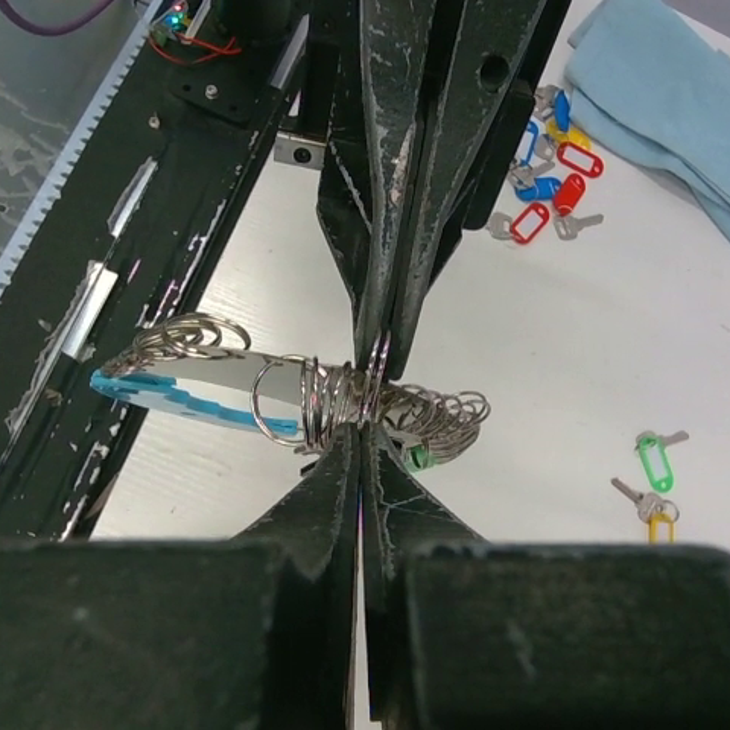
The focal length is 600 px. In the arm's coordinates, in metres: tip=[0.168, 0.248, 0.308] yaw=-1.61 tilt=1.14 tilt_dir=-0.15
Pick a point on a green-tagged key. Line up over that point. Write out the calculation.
Green-tagged key: at (651, 447)
Spot straight below the gripper: (270, 484)
Error right in the image ≈ 0.322 m
Error up in the image ≈ 0.032 m
Image right, in the arm's axes = (cos(yaw), sin(yaw)) = (cos(-1.61), sin(-1.61)) = (-0.039, -0.999)
Image up, in the arm's axes = (-sin(yaw), cos(yaw)) = (0.999, -0.039)
Move = error right * image right + error up * image up = 0.322 * (-0.039, -0.999) + 0.032 * (0.999, -0.039) = (0.019, -0.323) m
Goal = tip + move = (0.168, 0.248) + (0.019, -0.323) = (0.187, -0.075) m
Length of the move = sqrt(0.019^2 + (-0.323)^2) = 0.324 m
Lined up already (within 0.02 m)? 0.324 >= 0.02, so no
